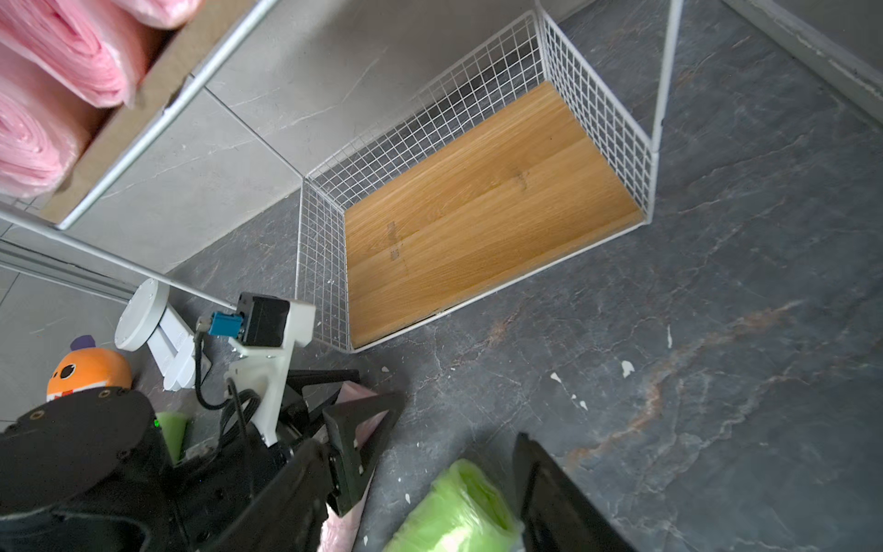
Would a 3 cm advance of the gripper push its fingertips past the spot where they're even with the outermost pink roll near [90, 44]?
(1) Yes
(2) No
2

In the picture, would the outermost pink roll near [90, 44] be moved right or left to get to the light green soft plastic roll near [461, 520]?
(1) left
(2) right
2

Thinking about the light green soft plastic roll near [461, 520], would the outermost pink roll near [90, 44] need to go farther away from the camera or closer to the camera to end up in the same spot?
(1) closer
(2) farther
2

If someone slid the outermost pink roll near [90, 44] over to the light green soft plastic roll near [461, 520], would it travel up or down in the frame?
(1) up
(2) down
2

